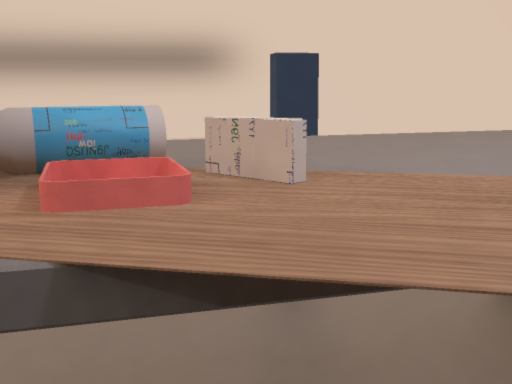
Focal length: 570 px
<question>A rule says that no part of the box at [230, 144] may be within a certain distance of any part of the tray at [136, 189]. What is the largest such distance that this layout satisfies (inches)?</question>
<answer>1.9</answer>
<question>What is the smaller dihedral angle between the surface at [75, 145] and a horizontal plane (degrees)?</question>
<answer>83</answer>
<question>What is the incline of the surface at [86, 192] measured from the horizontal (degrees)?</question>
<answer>90</answer>
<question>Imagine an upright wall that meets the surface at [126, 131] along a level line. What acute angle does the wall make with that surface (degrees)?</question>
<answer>14</answer>
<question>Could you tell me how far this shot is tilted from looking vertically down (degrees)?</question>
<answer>80</answer>
